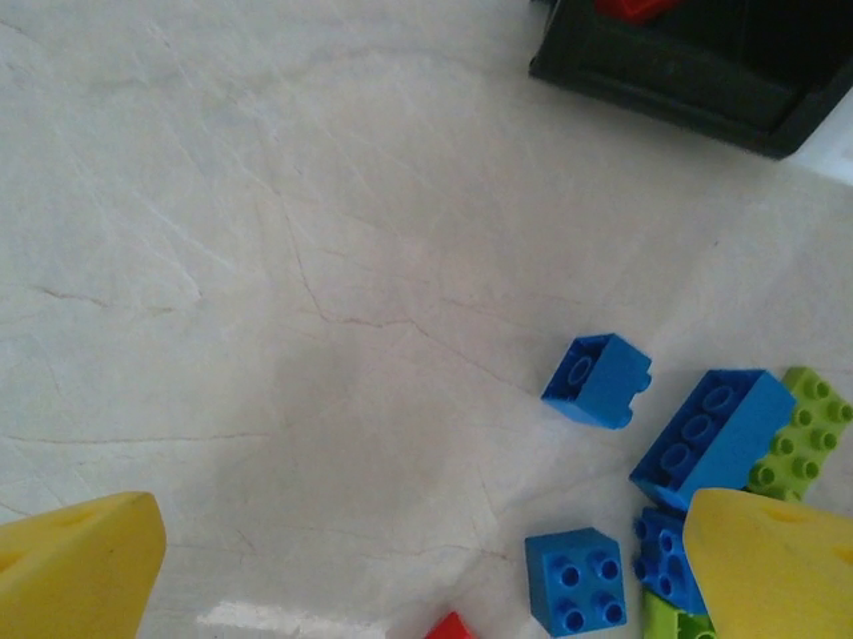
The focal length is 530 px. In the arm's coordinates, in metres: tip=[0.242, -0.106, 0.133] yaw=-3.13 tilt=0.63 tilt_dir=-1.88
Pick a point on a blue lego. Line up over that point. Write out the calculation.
Blue lego: pixel (573, 566)
Spot straight below the gripper: (355, 451)
Error right in the image ≈ 0.078 m
Error up in the image ≈ -0.043 m
Image right, in the arm's axes = (cos(yaw), sin(yaw)) = (cos(-3.13), sin(-3.13)) = (-1.000, -0.012)
Image up, in the arm's axes = (-sin(yaw), cos(yaw)) = (0.012, -1.000)
Move = error right × image right + error up × image up = 0.078 × (-1.000, -0.012) + (-0.043) × (0.012, -1.000) = (-0.079, 0.042) m
Target = tip + move = (0.242, -0.106) + (-0.079, 0.042) = (0.163, -0.064) m
Length of the move = √((-0.079)² + 0.042²) = 0.089 m
Lined up before moving (within 0.02 m)? 0.089 ≥ 0.02, so no
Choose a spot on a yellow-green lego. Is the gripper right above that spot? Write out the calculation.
Yellow-green lego: pixel (787, 471)
Spot straight below the gripper: (355, 451)
Error right in the image ≈ 0.188 m
Error up in the image ≈ -0.014 m
Image right, in the arm's axes = (cos(yaw), sin(yaw)) = (cos(-3.13), sin(-3.13)) = (-1.000, -0.012)
Image up, in the arm's axes = (-sin(yaw), cos(yaw)) = (0.012, -1.000)
Move = error right × image right + error up × image up = 0.188 × (-1.000, -0.012) + (-0.014) × (0.012, -1.000) = (-0.188, 0.012) m
Target = tip + move = (0.242, -0.106) + (-0.188, 0.012) = (0.054, -0.094) m
Length of the move = √((-0.188)² + 0.012²) = 0.188 m
Lined up (within 0.02 m)? 0.188 ≥ 0.02, so no
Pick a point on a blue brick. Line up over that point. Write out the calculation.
Blue brick: pixel (729, 418)
Spot straight below the gripper: (355, 451)
Error right in the image ≈ 0.141 m
Error up in the image ≈ 0.010 m
Image right, in the arm's axes = (cos(yaw), sin(yaw)) = (cos(-3.13), sin(-3.13)) = (-1.000, -0.012)
Image up, in the arm's axes = (-sin(yaw), cos(yaw)) = (0.012, -1.000)
Move = error right × image right + error up × image up = 0.141 × (-1.000, -0.012) + 0.010 × (0.012, -1.000) = (-0.141, -0.012) m
Target = tip + move = (0.242, -0.106) + (-0.141, -0.012) = (0.101, -0.118) m
Length of the move = √((-0.141)² + (-0.012)²) = 0.142 m
Lined up before moving (within 0.02 m)? 0.142 ≥ 0.02, so no
